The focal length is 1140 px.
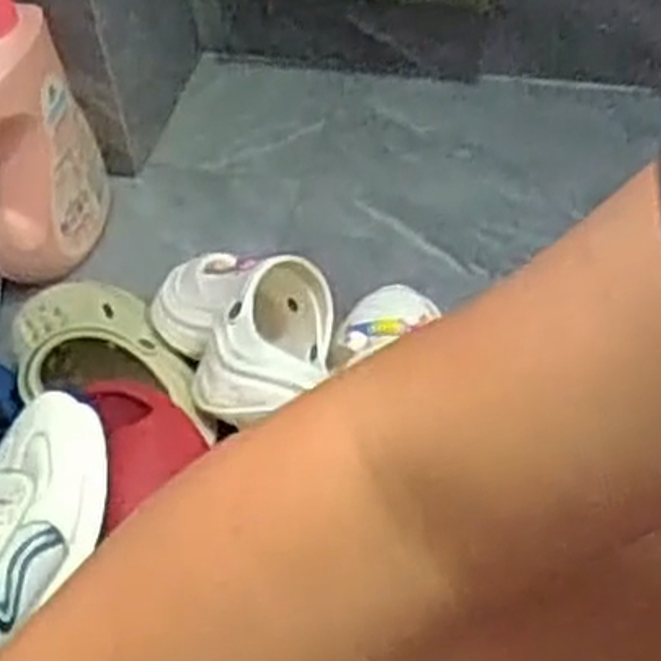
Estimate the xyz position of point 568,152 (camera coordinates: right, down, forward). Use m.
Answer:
(0.282, -0.210, 1.329)

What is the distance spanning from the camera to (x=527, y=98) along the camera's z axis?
53.99 inches

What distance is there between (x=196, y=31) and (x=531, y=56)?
0.41 meters

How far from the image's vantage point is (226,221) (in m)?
1.31

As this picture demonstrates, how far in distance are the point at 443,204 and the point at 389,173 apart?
0.07 meters

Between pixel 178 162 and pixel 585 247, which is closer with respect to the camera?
pixel 585 247

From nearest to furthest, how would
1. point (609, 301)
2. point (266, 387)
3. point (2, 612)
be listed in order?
point (609, 301)
point (2, 612)
point (266, 387)

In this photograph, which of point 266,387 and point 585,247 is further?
point 266,387

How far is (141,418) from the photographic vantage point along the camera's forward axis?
34.64 inches

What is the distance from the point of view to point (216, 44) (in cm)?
140.9

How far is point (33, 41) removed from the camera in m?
1.09

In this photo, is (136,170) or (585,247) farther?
(136,170)

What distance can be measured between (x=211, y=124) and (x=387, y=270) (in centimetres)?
34.0

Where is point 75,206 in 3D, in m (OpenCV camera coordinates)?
(-0.265, -0.129, 1.184)

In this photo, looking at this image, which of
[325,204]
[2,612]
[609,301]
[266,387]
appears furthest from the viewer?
[325,204]

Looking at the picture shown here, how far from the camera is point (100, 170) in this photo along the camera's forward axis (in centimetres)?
125.3

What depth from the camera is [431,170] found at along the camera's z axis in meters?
1.30

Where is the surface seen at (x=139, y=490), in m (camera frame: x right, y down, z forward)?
(-0.143, 0.119, 0.863)

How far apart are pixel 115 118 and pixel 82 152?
0.15 m

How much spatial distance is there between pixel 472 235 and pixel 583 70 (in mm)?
284

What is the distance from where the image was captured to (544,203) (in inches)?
50.65

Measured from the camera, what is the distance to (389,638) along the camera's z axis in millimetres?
366

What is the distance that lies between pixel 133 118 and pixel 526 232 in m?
0.50
